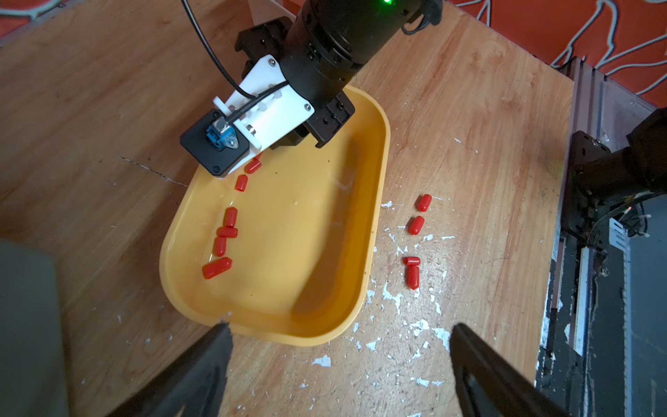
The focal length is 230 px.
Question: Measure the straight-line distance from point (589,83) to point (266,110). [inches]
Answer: About 26.7 inches

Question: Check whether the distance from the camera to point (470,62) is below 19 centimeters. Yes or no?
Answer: No

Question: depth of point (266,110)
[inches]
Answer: About 6.4 inches

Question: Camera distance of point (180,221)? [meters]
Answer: About 0.191 meters

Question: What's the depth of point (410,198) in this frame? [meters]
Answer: About 0.308 meters

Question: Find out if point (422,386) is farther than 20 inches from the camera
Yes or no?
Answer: No

